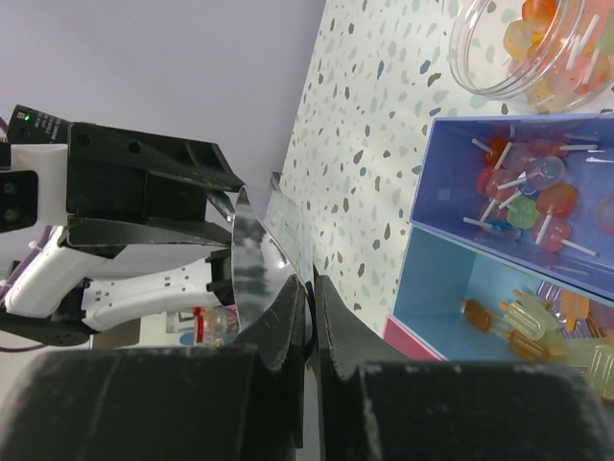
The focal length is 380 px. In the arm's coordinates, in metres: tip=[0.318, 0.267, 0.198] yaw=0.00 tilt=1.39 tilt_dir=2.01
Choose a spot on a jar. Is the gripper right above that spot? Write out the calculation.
Jar: at (533, 55)
Going straight down, the gripper lands at: (586, 293)
Gap right in the picture ≈ 0.013 m, ignoring height (the point only appears left of the landing spot because of the viewpoint)
Gap up in the picture ≈ 0.137 m
Picture right, in the arm's axes = (cos(yaw), sin(yaw)) = (cos(0.00), sin(0.00)) = (1.000, 0.000)
Picture up, in the arm's axes = (-sin(yaw), cos(yaw)) = (0.000, 1.000)
Move = gap right × picture right + gap up × picture up = 0.013 × (1.000, 0.000) + 0.137 × (0.000, 1.000) = (0.013, 0.137) m
Goal = tip + move = (0.318, 0.267) + (0.013, 0.137) = (0.331, 0.404) m
Length of the move = √(0.013² + 0.137²) = 0.138 m
Lined up (within 0.02 m)? 0.138 ≥ 0.02, so no
